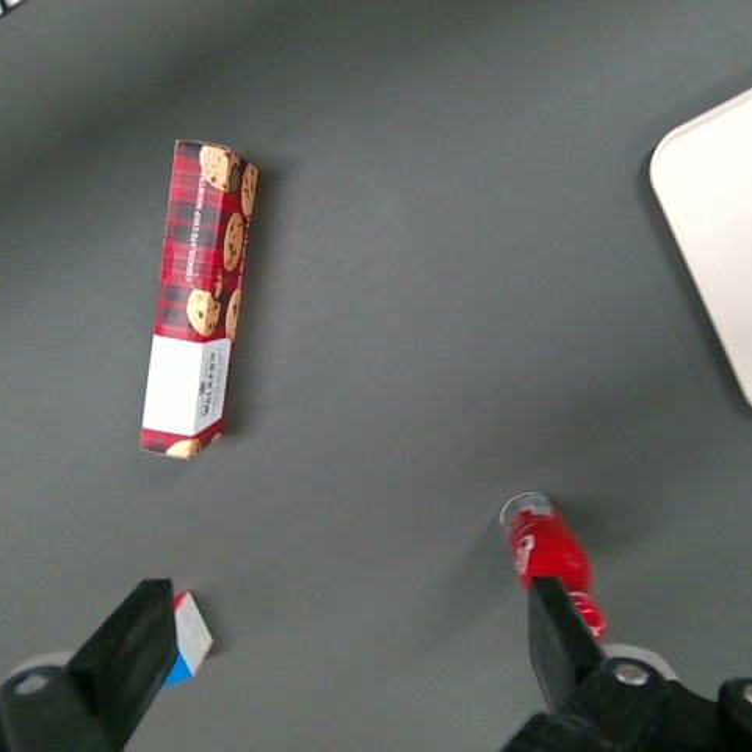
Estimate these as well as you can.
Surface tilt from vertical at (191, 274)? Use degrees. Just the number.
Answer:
88
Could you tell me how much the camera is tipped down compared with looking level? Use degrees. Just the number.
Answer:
82
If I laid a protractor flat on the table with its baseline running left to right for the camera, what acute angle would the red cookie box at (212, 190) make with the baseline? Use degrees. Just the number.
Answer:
81
